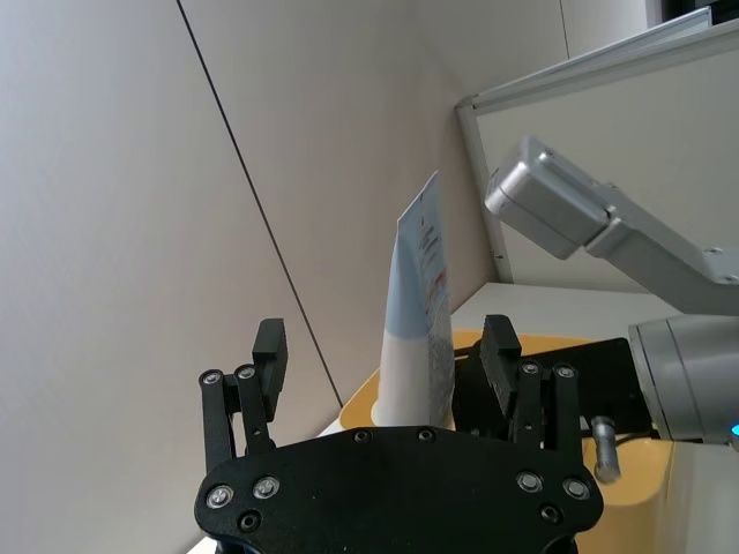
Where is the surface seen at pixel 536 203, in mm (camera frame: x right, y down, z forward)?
(71, -32, 191)

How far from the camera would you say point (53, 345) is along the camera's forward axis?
1.392ft

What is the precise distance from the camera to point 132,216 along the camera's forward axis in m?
0.466

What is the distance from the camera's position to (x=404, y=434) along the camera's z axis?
0.125 meters

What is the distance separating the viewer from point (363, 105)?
0.677m

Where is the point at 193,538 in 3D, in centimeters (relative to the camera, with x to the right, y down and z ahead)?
(-20.8, 30.9, 53.6)

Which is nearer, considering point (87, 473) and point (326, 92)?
point (87, 473)

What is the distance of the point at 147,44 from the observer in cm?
45.8

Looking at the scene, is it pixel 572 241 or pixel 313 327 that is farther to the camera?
pixel 313 327

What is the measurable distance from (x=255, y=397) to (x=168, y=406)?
0.424m

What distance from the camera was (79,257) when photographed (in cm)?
43.5

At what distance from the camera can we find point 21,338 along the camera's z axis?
15.97 inches

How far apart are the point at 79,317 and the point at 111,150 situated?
167mm

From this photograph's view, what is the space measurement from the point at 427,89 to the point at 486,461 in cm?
75.8

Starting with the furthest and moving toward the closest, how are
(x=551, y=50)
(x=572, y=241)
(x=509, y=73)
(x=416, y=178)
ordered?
1. (x=551, y=50)
2. (x=509, y=73)
3. (x=416, y=178)
4. (x=572, y=241)

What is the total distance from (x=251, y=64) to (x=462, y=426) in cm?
48.8

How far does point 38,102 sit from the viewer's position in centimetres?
40.0

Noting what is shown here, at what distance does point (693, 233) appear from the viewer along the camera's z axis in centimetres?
69.5

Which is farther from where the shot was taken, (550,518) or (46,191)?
(46,191)

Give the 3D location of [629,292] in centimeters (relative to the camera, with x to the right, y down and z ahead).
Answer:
(47.0, 2.5, 81.1)

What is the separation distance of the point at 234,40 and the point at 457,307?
60.8cm

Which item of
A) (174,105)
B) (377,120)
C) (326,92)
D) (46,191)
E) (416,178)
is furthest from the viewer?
(416,178)

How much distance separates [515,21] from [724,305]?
95.6cm
